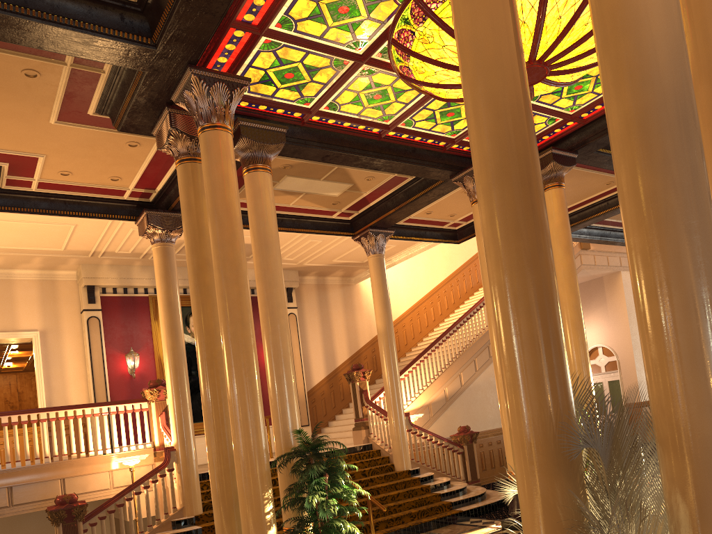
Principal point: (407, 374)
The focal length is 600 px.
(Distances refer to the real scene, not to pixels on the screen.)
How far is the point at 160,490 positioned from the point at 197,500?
4.09 ft

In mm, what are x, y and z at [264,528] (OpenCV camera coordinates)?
(-1388, 1562, 6131)

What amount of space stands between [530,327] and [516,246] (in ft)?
1.38

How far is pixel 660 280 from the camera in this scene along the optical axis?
2412mm

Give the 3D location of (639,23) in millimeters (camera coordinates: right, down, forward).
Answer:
(930, -1416, 2436)

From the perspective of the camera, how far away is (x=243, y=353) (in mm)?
6228

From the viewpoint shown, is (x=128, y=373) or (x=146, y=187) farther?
(x=128, y=373)

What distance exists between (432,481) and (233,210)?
738 centimetres

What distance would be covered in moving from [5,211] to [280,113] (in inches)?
180

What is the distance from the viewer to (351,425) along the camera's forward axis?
15631 mm

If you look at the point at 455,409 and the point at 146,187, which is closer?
the point at 146,187

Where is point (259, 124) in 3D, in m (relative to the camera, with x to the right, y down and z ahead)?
(-1.82, -3.08, 7.43)

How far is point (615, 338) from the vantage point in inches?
800

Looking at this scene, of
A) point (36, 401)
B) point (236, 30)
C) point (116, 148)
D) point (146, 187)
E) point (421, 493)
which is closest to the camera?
point (236, 30)

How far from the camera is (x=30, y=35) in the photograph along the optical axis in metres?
5.38

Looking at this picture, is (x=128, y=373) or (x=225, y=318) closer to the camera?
(x=225, y=318)

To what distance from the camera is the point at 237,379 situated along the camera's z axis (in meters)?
6.20

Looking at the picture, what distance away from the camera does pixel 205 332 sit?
6.90 meters

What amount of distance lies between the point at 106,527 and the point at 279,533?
6597 millimetres

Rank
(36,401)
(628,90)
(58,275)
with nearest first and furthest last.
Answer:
(628,90) → (58,275) → (36,401)

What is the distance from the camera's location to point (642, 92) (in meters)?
2.43

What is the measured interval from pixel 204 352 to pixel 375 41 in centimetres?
392

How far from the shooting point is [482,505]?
1125 centimetres
